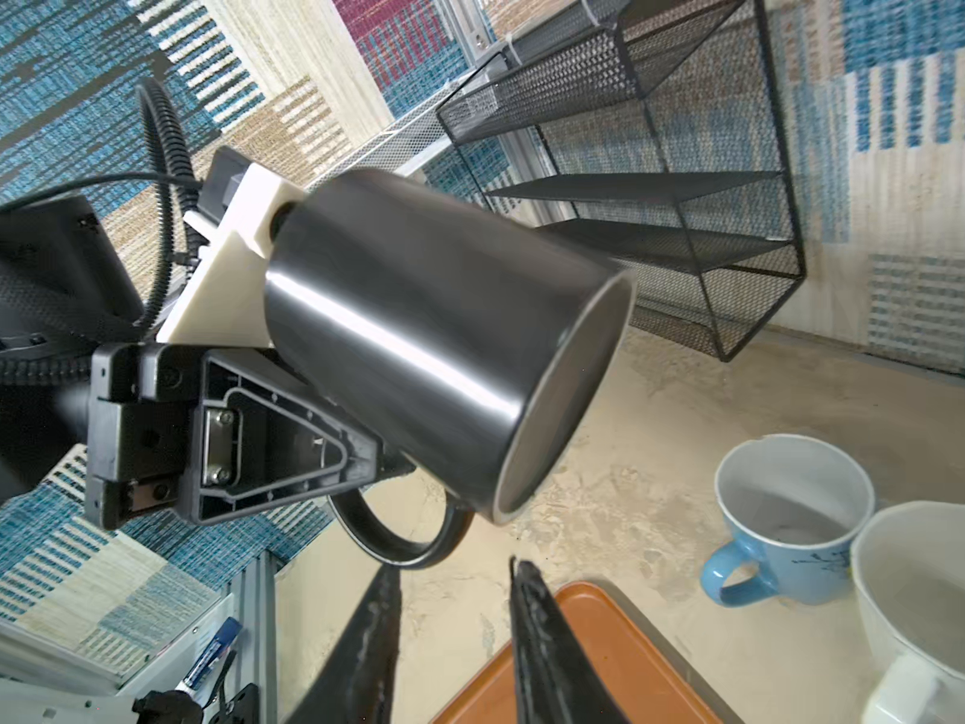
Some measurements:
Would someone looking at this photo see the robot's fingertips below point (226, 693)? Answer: no
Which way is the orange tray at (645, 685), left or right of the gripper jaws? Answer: right
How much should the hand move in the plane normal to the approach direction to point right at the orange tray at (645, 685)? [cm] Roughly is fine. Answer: right 15 cm and down 27 cm
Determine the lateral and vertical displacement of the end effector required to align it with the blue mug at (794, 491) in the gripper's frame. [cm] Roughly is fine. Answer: right 26 cm and down 14 cm
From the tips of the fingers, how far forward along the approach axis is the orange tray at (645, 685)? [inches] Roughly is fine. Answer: 4 in
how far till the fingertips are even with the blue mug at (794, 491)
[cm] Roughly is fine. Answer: 17 cm
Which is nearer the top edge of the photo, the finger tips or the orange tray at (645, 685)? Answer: the finger tips
